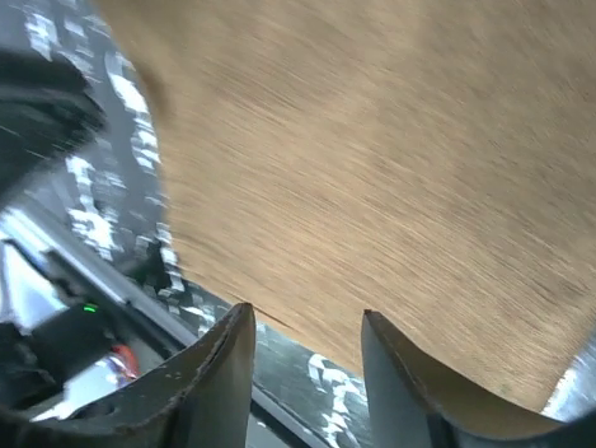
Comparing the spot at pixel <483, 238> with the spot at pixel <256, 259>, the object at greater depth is the spot at pixel <256, 259>.
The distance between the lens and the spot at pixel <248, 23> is 21.5 cm.
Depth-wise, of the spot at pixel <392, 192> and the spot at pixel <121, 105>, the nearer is the spot at pixel <392, 192>.
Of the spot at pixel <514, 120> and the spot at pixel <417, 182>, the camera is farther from the spot at pixel <417, 182>.
